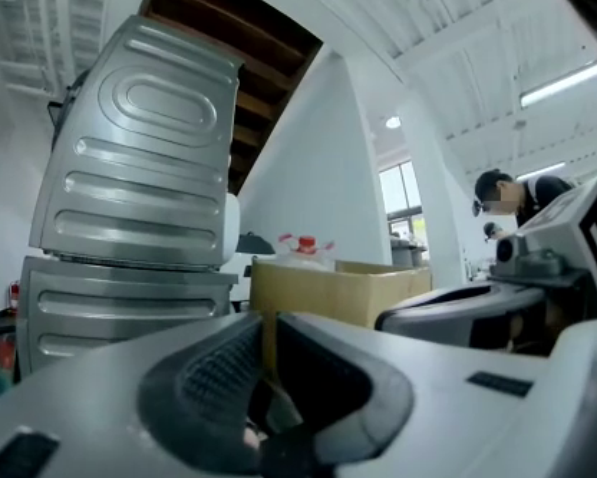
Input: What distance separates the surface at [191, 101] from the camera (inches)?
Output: roughly 20.4 inches
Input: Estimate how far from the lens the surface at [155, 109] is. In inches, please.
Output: roughly 17.5 inches
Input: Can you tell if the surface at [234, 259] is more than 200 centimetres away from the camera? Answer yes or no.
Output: no
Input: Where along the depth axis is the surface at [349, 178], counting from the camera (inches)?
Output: roughly 47.7 inches
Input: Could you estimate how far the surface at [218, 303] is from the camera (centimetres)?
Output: roughly 53.5 centimetres
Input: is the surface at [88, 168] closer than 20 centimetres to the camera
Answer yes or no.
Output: no
